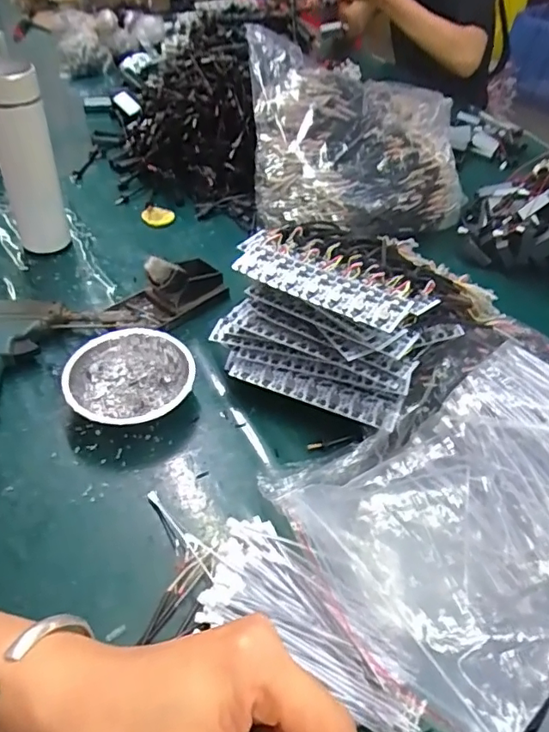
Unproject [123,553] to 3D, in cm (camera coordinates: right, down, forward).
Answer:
(-12.8, 15.9, 45.3)

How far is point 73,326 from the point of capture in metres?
0.617

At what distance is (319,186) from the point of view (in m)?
0.730

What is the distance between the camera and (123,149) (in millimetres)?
883

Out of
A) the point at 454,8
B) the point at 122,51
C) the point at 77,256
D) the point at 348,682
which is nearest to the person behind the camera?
the point at 348,682

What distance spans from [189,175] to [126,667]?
2.489 ft

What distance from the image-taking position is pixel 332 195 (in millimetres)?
734

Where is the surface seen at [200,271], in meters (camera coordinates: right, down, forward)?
(-0.092, -0.119, 0.670)

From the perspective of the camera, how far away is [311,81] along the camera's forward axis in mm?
751

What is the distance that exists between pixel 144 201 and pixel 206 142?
0.132 metres

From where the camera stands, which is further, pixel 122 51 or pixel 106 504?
pixel 122 51

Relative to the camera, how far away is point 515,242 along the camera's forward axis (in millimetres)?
722

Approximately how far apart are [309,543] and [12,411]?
330mm

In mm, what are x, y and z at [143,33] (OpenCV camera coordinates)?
(-275, -701, 1129)

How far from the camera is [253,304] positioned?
551 mm

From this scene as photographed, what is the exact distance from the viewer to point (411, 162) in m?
0.753

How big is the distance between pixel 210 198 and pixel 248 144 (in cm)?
10.9

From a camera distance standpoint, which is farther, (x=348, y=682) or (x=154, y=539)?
(x=154, y=539)

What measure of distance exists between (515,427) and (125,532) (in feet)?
1.161

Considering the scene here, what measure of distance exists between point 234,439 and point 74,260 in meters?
0.357

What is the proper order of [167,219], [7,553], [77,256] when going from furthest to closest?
[167,219]
[77,256]
[7,553]

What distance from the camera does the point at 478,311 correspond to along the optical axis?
1.960 feet

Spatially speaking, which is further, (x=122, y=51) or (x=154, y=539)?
(x=122, y=51)
